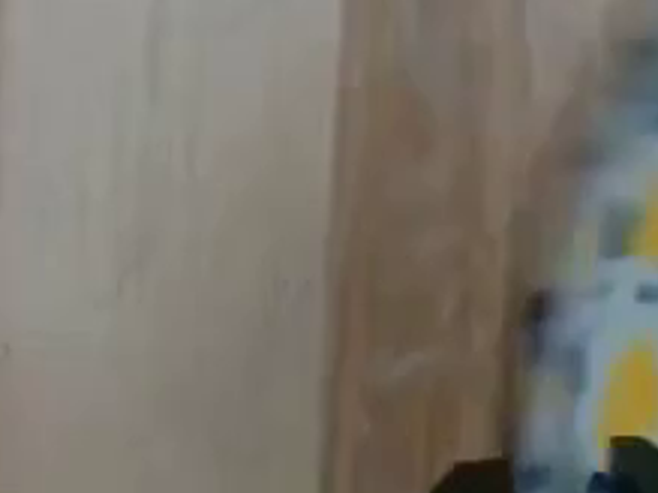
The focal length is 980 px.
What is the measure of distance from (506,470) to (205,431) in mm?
55

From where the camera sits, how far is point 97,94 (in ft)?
0.447

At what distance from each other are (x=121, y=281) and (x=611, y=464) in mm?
72

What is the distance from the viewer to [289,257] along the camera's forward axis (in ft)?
0.453

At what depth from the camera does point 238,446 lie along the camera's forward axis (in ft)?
0.449

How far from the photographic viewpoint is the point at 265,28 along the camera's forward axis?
5.45 inches

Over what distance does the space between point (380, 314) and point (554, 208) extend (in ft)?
0.099

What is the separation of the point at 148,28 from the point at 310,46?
22 millimetres

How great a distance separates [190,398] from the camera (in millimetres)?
136

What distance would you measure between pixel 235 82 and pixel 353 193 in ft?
0.072

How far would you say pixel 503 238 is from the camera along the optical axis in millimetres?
141

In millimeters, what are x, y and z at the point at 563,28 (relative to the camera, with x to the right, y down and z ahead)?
(35, -32, 143)

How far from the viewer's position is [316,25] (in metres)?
0.139

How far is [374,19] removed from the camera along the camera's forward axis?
0.140m

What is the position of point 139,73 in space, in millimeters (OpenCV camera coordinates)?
(-25, -23, 137)

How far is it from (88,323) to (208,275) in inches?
0.67

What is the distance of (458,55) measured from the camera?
0.463 feet

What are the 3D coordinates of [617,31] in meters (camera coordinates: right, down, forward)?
(0.043, -0.032, 0.143)
